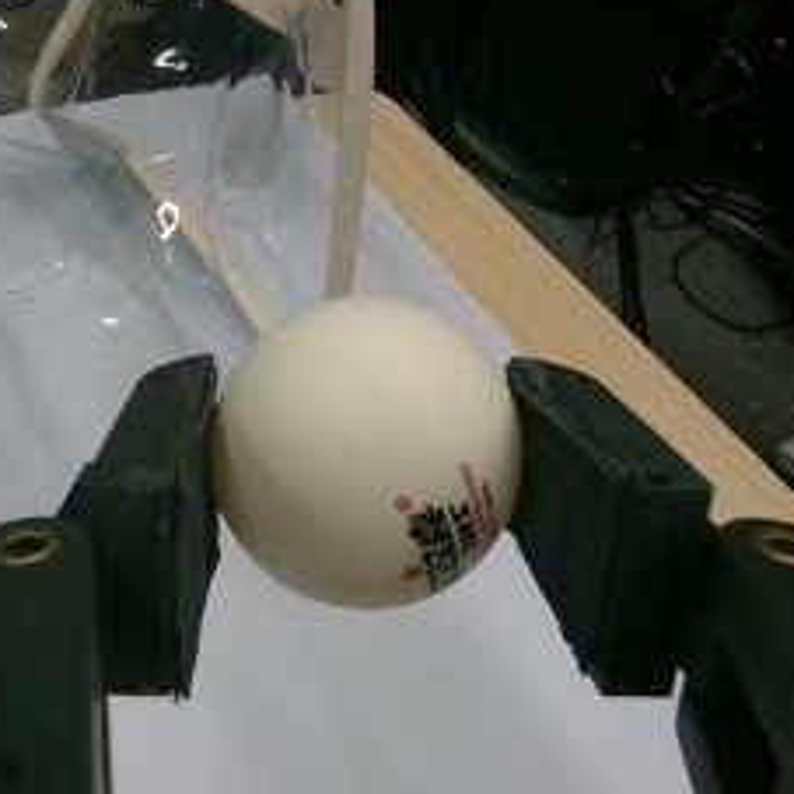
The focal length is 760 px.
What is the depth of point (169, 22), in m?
0.41
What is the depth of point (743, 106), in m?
1.63
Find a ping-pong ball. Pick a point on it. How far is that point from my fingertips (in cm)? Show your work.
Where the fingertips would meet: at (359, 417), depth ≈ 11.2 cm
Ping-pong ball: at (365, 421), depth ≈ 8.2 cm
Ahead = object depth - fingertip depth = 8.2 - 11.2 = -3.0 cm
Right of the fingertips ≈ -0.2 cm
Down from the fingertips ≈ -0.1 cm
Total distance = sqrt(ahead^2 + right^2 + down^2) = sqrt((-3.0)^2 + (-0.2)^2 + (-0.1)^2) = 3.0 cm
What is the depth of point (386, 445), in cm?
8.1
